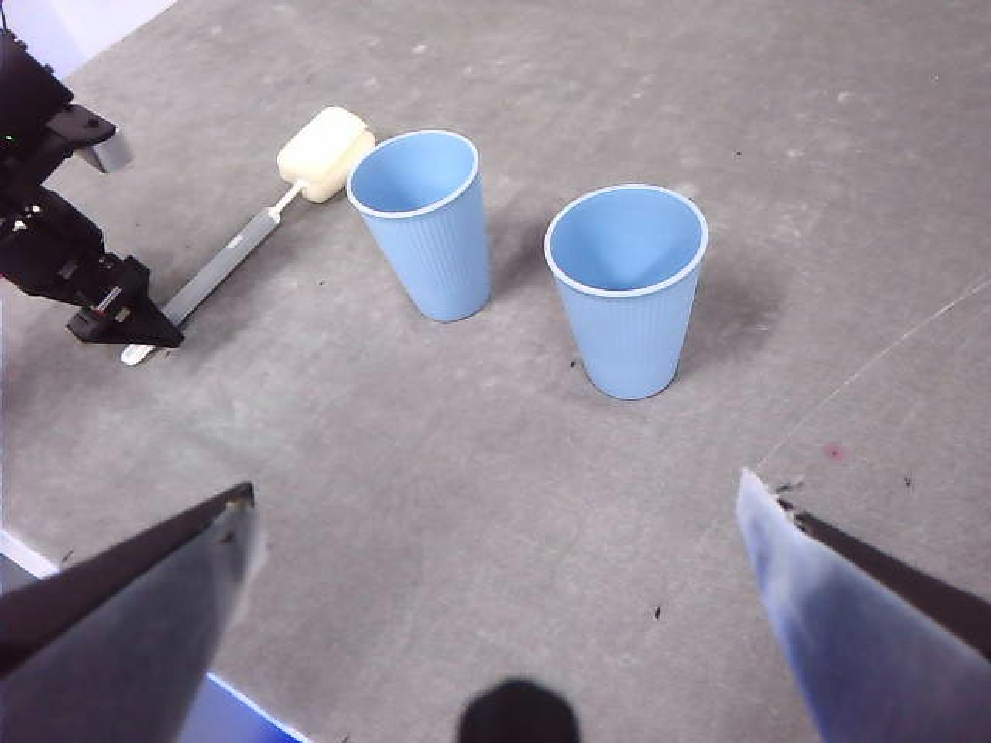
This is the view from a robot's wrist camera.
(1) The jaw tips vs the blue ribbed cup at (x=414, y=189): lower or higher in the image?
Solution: lower
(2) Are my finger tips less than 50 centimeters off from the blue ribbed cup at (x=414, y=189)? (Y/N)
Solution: Y
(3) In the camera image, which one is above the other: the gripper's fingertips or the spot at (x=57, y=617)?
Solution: the gripper's fingertips
